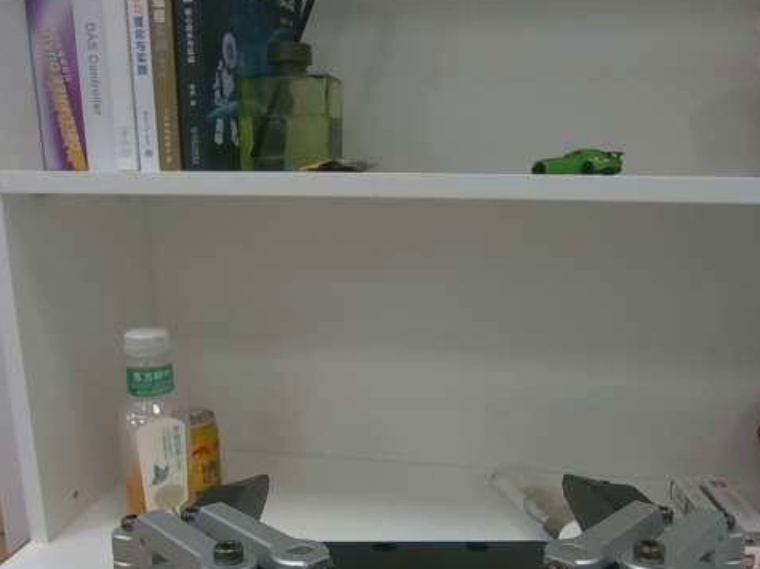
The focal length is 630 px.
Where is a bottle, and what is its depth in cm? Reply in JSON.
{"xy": [152, 417], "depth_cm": 57.3}
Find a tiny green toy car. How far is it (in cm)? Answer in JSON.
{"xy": [580, 162], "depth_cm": 54.8}
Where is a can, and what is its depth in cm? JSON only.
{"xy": [207, 470], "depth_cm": 67.0}
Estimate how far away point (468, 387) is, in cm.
74.8
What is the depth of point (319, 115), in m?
0.572
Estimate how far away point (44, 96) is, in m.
0.554
